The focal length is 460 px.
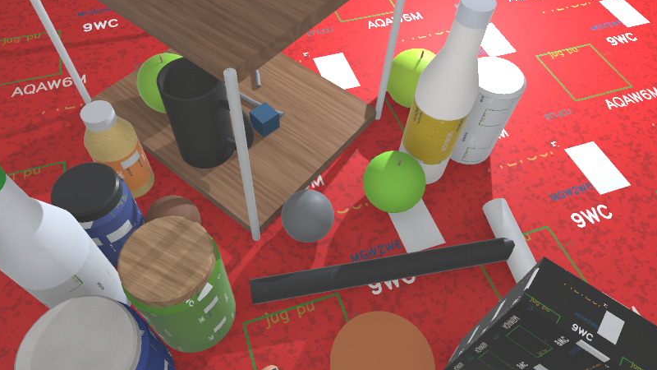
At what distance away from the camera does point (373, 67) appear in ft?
2.22

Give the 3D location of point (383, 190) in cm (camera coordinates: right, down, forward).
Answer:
(5.8, 0.5, 49.5)

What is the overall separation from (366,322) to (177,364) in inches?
7.22

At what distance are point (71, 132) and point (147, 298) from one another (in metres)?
0.35

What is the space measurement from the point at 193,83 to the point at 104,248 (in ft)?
0.65

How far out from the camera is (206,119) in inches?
18.84

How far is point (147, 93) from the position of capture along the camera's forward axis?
1.775 ft

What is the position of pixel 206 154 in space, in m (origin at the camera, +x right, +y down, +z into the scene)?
(-0.138, -0.034, 0.522)

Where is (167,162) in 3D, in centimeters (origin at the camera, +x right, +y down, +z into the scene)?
(-18.9, -2.7, 54.5)

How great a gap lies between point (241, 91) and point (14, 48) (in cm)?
34.9

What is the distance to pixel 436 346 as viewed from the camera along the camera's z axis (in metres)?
0.46

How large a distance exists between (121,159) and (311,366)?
28.1 centimetres

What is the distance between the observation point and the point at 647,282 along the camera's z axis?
0.51 m

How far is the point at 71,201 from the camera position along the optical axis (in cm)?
40.4

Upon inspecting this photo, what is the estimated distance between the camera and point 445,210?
0.55m

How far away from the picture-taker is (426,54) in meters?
0.59

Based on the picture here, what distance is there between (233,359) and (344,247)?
161mm

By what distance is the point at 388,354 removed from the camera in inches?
17.57
